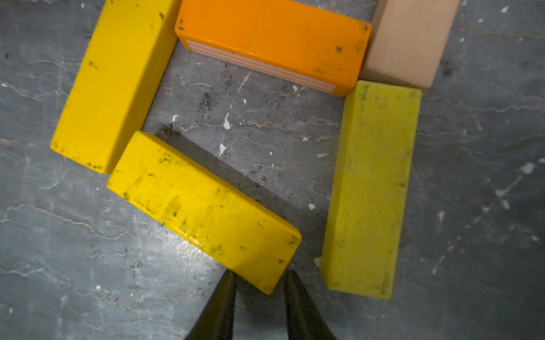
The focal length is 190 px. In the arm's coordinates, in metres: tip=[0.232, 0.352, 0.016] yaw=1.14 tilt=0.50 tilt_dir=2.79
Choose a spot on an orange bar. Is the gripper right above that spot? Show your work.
Orange bar: at (271, 41)
Going straight down, the gripper lands at: (263, 278)
Offset right in the image ≈ 0.003 m
Offset up in the image ≈ 0.105 m
Image right, in the arm's axes = (cos(yaw), sin(yaw)) = (cos(1.14), sin(1.14)) = (0.418, 0.909)
Image up, in the arm's axes = (-sin(yaw), cos(yaw)) = (-0.909, 0.418)
Move = offset right * image right + offset up * image up = 0.003 * (0.418, 0.909) + 0.105 * (-0.909, 0.418) = (-0.094, 0.047) m
Target = tip + move = (0.232, 0.352) + (-0.094, 0.047) = (0.138, 0.399) m
Distance to move = sqrt((-0.094)^2 + 0.047^2) = 0.105 m
Lined up (within 0.02 m)? 0.105 >= 0.02, so no
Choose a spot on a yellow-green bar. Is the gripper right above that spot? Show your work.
Yellow-green bar: at (371, 188)
Going straight down, the gripper lands at: (263, 278)
Offset right in the image ≈ 0.048 m
Offset up in the image ≈ 0.043 m
Image right, in the arm's axes = (cos(yaw), sin(yaw)) = (cos(1.14), sin(1.14)) = (0.418, 0.909)
Image up, in the arm's axes = (-sin(yaw), cos(yaw)) = (-0.909, 0.418)
Move = offset right * image right + offset up * image up = 0.048 * (0.418, 0.909) + 0.043 * (-0.909, 0.418) = (-0.019, 0.062) m
Target = tip + move = (0.232, 0.352) + (-0.019, 0.062) = (0.213, 0.414) m
Distance to move = sqrt((-0.019)^2 + 0.062^2) = 0.065 m
Lined up (within 0.02 m)? 0.065 >= 0.02, so no
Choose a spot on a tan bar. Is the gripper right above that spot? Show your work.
Tan bar: at (409, 38)
Going straight down, the gripper lands at: (263, 278)
Offset right in the image ≈ 0.065 m
Offset up in the image ≈ 0.105 m
Image right, in the arm's axes = (cos(yaw), sin(yaw)) = (cos(1.14), sin(1.14)) = (0.418, 0.909)
Image up, in the arm's axes = (-sin(yaw), cos(yaw)) = (-0.909, 0.418)
Move = offset right * image right + offset up * image up = 0.065 * (0.418, 0.909) + 0.105 * (-0.909, 0.418) = (-0.068, 0.103) m
Target = tip + move = (0.232, 0.352) + (-0.068, 0.103) = (0.164, 0.455) m
Distance to move = sqrt((-0.068)^2 + 0.103^2) = 0.123 m
Lined up (within 0.02 m)? 0.123 >= 0.02, so no
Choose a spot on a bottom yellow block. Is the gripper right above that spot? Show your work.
Bottom yellow block: at (203, 206)
Going straight down, the gripper lands at: (263, 278)
Offset right in the image ≈ -0.026 m
Offset up in the image ≈ 0.035 m
Image right, in the arm's axes = (cos(yaw), sin(yaw)) = (cos(1.14), sin(1.14)) = (0.418, 0.909)
Image up, in the arm's axes = (-sin(yaw), cos(yaw)) = (-0.909, 0.418)
Move = offset right * image right + offset up * image up = -0.026 * (0.418, 0.909) + 0.035 * (-0.909, 0.418) = (-0.043, -0.009) m
Target = tip + move = (0.232, 0.352) + (-0.043, -0.009) = (0.189, 0.343) m
Distance to move = sqrt((-0.043)^2 + (-0.009)^2) = 0.044 m
Lined up (within 0.02 m)? 0.044 >= 0.02, so no
